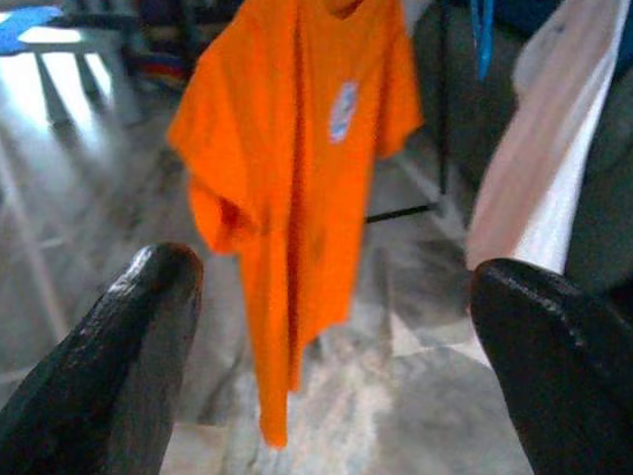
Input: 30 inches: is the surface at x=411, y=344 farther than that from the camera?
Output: Yep.
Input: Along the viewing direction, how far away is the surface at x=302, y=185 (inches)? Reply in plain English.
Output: Estimated at 19.8 inches.
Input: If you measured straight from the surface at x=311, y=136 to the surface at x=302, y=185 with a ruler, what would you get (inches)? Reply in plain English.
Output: Somewhere around 2.1 inches.
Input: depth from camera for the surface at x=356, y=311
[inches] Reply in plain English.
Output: Estimated at 39.6 inches.
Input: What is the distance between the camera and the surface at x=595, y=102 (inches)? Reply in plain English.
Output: Looks like 22.0 inches.
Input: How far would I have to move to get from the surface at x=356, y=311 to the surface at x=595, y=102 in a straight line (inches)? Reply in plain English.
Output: About 23.6 inches apart.
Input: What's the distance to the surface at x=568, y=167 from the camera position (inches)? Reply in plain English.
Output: I'd say 22.6 inches.
